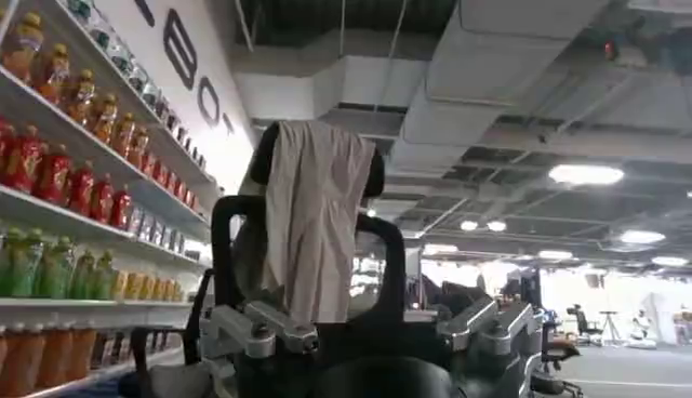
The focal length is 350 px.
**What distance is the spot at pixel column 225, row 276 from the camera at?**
about 22.4 inches

